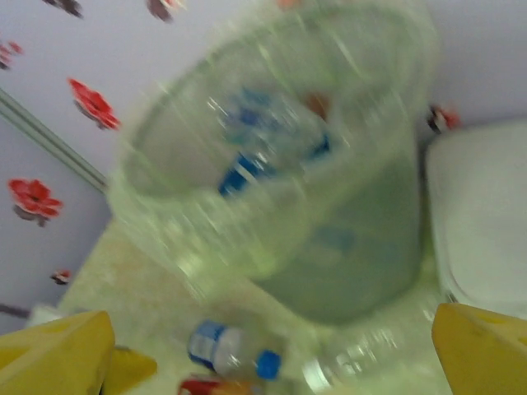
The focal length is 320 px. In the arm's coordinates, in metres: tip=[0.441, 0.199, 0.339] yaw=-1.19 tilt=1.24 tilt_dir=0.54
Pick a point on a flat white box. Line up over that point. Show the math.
Flat white box: pixel (482, 223)
Where the gripper would land: below the picture
Offset right in the picture ≈ 0.127 m
Offset up in the picture ≈ 0.158 m
Picture right, in the arm's axes = (cos(yaw), sin(yaw)) = (cos(-1.19), sin(-1.19)) = (0.372, -0.928)
Picture up, in the arm's axes = (-sin(yaw), cos(yaw)) = (0.928, 0.372)
Move = offset right * picture right + offset up * picture up = 0.127 * (0.372, -0.928) + 0.158 * (0.928, 0.372) = (0.194, -0.059) m
New position = tip + move = (0.441, 0.199) + (0.194, -0.059) = (0.635, 0.140) m
Distance to move = sqrt(0.194^2 + (-0.059)^2) = 0.203 m
Already lined up (within 0.02 m)? 0.203 >= 0.02, so no
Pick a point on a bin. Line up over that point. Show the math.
Bin: pixel (272, 164)
Where the gripper would land: below the picture
Offset right in the picture ≈ -0.042 m
Offset up in the picture ≈ 0.202 m
Picture right, in the arm's axes = (cos(yaw), sin(yaw)) = (cos(-1.19), sin(-1.19)) = (0.372, -0.928)
Picture up, in the arm's axes = (-sin(yaw), cos(yaw)) = (0.928, 0.372)
Move = offset right * picture right + offset up * picture up = -0.042 * (0.372, -0.928) + 0.202 * (0.928, 0.372) = (0.172, 0.114) m
New position = tip + move = (0.441, 0.199) + (0.172, 0.114) = (0.613, 0.313) m
Distance to move = sqrt(0.172^2 + 0.114^2) = 0.206 m
Already lined up (within 0.02 m)? 0.206 >= 0.02, so no
